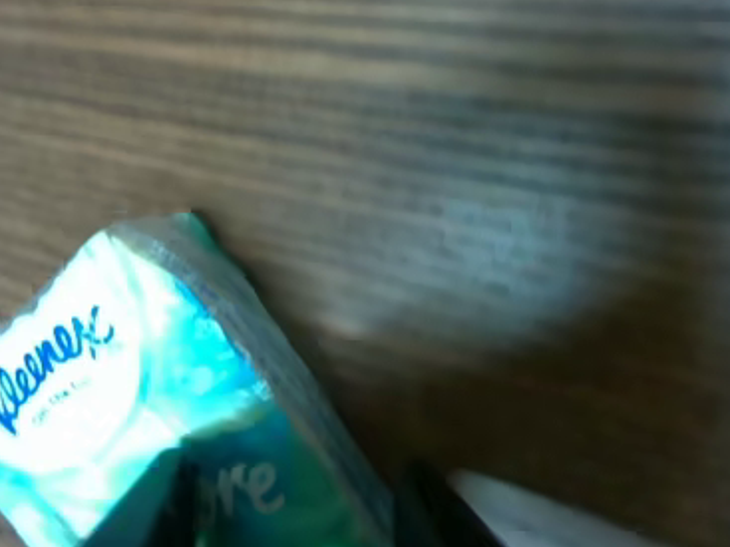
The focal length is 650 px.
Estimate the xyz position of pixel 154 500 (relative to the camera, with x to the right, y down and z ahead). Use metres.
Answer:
(-0.025, 0.027, 0.076)

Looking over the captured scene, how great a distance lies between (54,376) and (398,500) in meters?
0.06

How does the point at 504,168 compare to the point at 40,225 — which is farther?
the point at 40,225

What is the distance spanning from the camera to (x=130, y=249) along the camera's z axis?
0.302 ft

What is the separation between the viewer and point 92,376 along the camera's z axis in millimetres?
94

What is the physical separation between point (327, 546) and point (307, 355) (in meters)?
0.03

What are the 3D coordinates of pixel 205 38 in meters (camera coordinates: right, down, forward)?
(-0.028, -0.042, 0.111)

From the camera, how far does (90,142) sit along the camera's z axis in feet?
0.40

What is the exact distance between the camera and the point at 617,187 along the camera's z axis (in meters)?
0.09

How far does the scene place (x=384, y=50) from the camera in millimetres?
101

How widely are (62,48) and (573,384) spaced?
4.40 inches

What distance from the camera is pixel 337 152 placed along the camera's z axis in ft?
0.35

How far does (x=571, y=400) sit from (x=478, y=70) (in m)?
0.05

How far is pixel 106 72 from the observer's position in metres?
0.12

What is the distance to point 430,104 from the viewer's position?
0.329ft

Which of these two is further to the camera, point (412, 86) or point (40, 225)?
point (40, 225)

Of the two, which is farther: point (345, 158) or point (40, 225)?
point (40, 225)

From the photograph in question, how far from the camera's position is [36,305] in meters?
0.10

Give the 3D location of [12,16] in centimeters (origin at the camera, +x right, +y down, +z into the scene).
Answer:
(-7.2, -5.3, 12.5)

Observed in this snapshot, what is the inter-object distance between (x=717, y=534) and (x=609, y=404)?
2.2 cm
